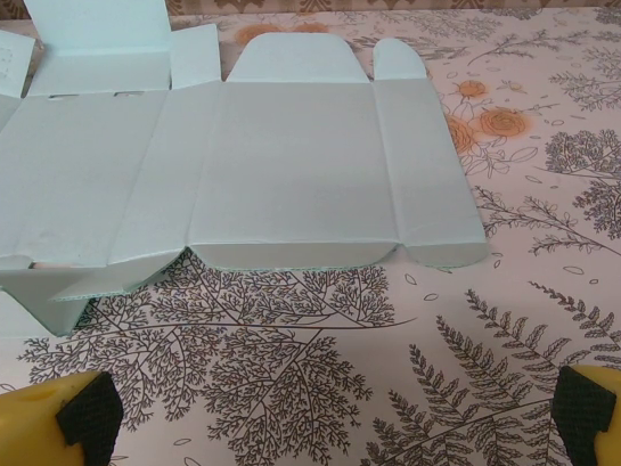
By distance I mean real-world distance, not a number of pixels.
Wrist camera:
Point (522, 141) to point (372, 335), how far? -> About 15.6 centimetres
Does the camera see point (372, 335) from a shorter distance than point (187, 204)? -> Yes
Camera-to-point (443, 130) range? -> About 26.5 centimetres
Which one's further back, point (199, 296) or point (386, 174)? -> Point (386, 174)
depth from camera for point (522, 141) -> About 25.5 centimetres
